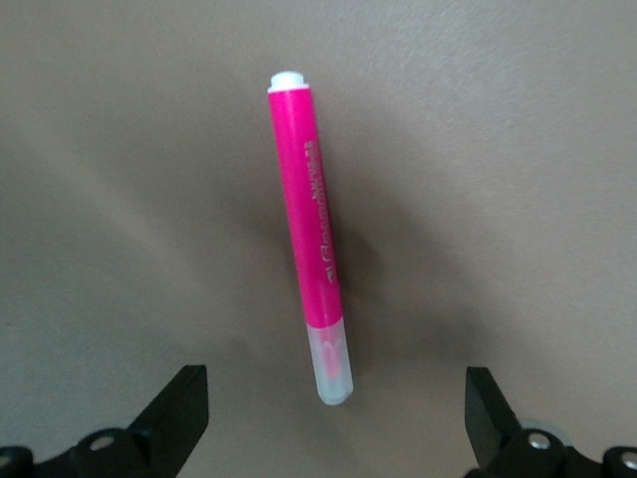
- Can you estimate how wide the pink marker actually is, in mm? No need to be exact. Digits only.
= 14
- What's the span of the pink marker along its longest direction, in mm? No need to be exact. Digits only.
= 136
